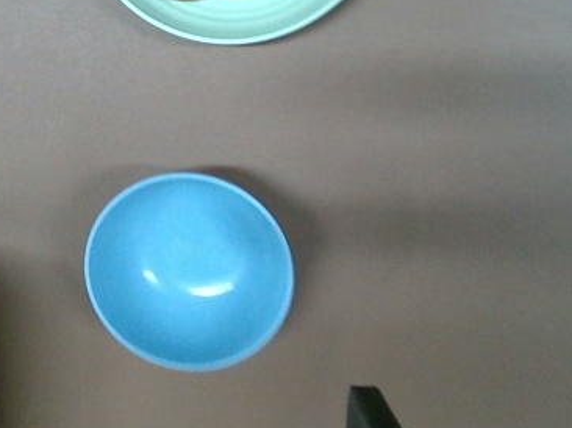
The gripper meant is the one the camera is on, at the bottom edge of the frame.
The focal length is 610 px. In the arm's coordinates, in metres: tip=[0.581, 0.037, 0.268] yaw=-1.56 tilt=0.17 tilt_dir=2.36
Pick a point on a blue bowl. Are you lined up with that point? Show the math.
Blue bowl: at (188, 256)
Where the gripper would land: (237, 207)
Gap right in the picture ≈ -0.036 m
Gap up in the picture ≈ -0.041 m
Picture right, in the arm's axes = (cos(yaw), sin(yaw)) = (cos(-1.56), sin(-1.56)) = (0.011, -1.000)
Picture up, in the arm's axes = (-sin(yaw), cos(yaw)) = (1.000, 0.011)
Move = gap right × picture right + gap up × picture up = -0.036 × (0.011, -1.000) + (-0.041) × (1.000, 0.011) = (-0.041, 0.036) m
New position = tip + move = (0.581, 0.037) + (-0.041, 0.036) = (0.540, 0.073) m
Distance to move = √((-0.041)² + 0.036²) = 0.055 m
Lined up (within 0.02 m)? 0.055 ≥ 0.02, so no
